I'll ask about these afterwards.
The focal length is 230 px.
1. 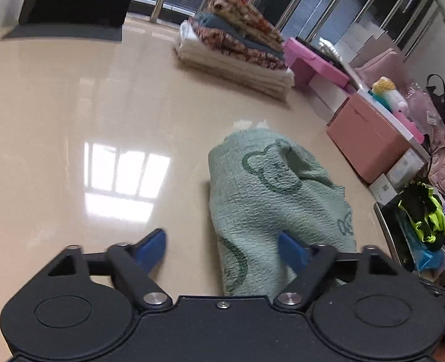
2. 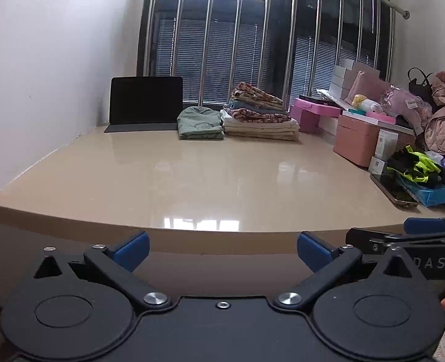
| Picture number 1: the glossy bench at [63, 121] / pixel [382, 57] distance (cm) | 77.6 |
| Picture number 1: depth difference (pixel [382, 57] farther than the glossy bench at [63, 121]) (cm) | 30.2 |
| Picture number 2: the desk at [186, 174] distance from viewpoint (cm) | 45.5 |
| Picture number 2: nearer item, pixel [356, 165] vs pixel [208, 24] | pixel [356, 165] |
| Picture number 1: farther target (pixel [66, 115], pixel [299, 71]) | pixel [299, 71] |
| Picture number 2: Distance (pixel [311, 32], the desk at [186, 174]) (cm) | 99.8 |
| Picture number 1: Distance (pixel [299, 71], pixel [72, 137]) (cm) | 66.7 |
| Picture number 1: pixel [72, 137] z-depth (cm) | 18.3 |
